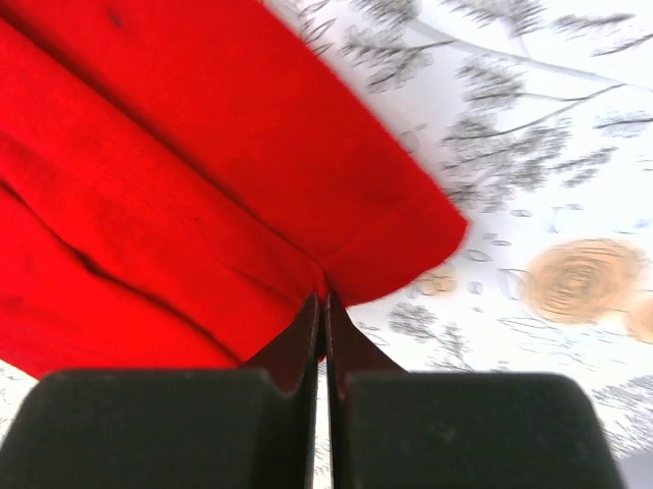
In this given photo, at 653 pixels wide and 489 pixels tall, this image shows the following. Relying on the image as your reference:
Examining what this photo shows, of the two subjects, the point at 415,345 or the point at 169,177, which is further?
the point at 415,345

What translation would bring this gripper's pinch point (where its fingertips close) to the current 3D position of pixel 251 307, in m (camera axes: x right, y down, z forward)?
(-0.029, 0.005, 0.014)

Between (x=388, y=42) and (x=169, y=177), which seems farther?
(x=169, y=177)

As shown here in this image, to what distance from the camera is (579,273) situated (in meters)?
0.144

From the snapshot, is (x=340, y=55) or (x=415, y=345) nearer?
(x=340, y=55)

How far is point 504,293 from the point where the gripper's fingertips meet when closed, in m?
0.069

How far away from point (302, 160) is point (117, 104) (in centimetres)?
6.2

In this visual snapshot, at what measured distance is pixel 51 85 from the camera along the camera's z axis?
124 mm

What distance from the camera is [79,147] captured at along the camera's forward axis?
13.3 cm

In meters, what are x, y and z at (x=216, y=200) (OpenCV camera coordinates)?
(-0.038, -0.017, 0.139)

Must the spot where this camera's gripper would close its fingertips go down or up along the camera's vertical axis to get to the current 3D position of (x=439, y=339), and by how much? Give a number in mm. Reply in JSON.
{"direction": "down", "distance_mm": 19}

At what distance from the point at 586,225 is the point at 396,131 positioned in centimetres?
7.2

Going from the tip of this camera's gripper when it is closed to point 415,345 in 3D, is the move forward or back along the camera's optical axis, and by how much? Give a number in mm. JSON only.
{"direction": "forward", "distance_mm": 24}

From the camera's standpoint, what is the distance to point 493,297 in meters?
0.154

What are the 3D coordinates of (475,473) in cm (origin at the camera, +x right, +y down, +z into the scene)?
(1.1, 1.6, 2.9)

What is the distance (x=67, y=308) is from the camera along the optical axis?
0.174m

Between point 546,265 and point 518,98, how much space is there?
0.062 metres

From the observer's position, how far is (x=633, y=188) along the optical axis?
12.5cm

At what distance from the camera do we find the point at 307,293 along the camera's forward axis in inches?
6.06

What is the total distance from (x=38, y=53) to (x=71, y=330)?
0.118m

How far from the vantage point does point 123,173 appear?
137 millimetres

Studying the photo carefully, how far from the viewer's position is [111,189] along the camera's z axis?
0.141m

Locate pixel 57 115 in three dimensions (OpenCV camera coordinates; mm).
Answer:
(-87, -43, 128)

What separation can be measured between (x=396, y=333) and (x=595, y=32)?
0.121m

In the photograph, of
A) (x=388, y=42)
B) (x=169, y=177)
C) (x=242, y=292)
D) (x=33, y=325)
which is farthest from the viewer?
(x=33, y=325)

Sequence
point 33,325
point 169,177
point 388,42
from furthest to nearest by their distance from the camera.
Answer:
point 33,325 → point 169,177 → point 388,42

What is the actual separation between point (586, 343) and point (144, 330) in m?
0.187
